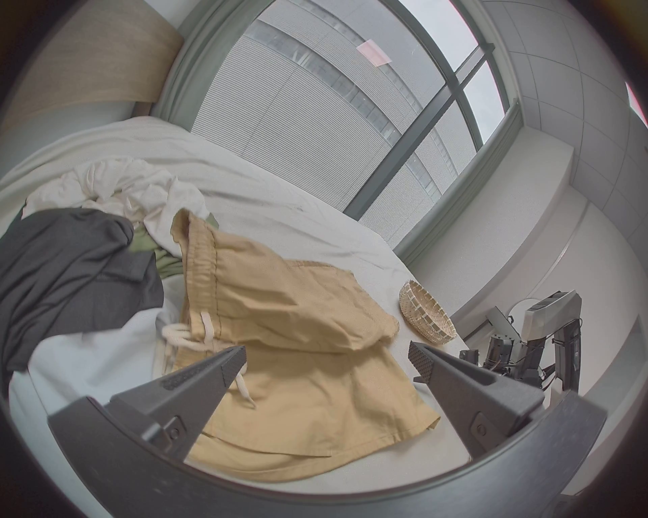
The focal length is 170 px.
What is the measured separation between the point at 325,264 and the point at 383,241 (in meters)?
1.177

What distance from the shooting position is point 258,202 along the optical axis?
50.9 centimetres

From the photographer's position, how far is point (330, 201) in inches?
55.33

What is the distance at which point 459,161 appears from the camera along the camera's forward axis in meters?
1.357

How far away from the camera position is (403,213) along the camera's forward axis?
159.0 cm

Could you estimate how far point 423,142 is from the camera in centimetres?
116.8

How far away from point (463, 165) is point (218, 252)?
2251 mm

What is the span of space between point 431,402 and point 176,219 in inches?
22.32

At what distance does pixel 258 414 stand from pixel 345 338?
147 millimetres

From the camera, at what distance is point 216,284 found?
0.507 ft

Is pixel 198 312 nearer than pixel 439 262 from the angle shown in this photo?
Yes

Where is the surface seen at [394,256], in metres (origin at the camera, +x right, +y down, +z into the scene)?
(0.562, -0.020, 1.305)

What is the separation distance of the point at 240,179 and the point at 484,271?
2.147m

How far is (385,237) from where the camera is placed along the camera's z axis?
1.732 m

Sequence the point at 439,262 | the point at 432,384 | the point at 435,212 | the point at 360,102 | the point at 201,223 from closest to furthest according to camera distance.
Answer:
1. the point at 432,384
2. the point at 201,223
3. the point at 360,102
4. the point at 435,212
5. the point at 439,262

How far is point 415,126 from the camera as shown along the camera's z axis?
111.9cm

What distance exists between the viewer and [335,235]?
0.737 metres

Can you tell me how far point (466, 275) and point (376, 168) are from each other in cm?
142.1

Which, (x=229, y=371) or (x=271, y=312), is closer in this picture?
(x=229, y=371)

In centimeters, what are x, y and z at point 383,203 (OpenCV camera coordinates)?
(54.0, -49.0, 145.6)

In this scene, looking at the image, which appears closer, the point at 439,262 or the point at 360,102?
the point at 360,102

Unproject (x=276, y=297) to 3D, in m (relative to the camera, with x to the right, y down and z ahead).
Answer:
(-0.049, 0.041, 0.180)

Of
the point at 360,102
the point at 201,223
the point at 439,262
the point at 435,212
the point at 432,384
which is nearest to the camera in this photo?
the point at 432,384
